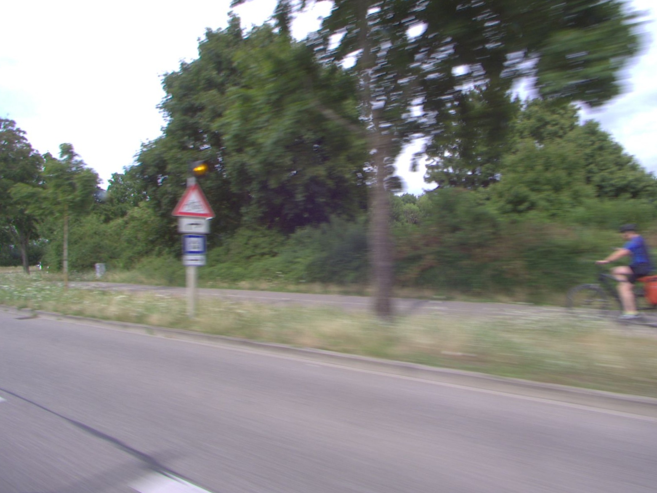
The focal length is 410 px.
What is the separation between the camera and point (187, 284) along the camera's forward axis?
1941cm

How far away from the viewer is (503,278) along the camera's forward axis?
11.4m

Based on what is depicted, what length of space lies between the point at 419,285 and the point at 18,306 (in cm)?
1250

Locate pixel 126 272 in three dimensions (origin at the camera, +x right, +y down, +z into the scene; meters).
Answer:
(-11.43, 1.44, 24.41)

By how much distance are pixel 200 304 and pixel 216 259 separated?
30.2ft

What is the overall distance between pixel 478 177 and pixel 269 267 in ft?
79.2

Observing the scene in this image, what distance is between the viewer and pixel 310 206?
17366 mm

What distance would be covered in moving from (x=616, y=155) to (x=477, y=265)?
870 inches

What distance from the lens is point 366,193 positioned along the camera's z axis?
900 inches

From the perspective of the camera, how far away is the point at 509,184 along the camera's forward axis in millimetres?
23447

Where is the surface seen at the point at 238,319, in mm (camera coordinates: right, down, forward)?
(-1815, 1425, 8492)

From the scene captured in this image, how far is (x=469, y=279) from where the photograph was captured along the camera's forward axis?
12.1 metres

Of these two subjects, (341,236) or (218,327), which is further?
(341,236)

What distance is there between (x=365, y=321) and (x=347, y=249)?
27.2ft

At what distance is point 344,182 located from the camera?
1803 cm

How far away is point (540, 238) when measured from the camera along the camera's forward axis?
41.4 ft

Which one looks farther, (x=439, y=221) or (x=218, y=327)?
(x=439, y=221)

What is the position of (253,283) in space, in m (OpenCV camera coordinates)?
(-3.04, 1.45, 17.10)

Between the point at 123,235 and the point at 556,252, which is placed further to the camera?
the point at 123,235

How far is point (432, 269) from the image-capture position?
1299 cm

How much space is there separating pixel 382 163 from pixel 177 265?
16.9m

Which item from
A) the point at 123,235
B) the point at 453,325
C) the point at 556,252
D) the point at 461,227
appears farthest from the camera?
the point at 123,235

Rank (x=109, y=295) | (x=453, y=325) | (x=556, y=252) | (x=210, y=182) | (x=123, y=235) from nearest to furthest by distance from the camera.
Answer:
1. (x=453, y=325)
2. (x=556, y=252)
3. (x=109, y=295)
4. (x=210, y=182)
5. (x=123, y=235)
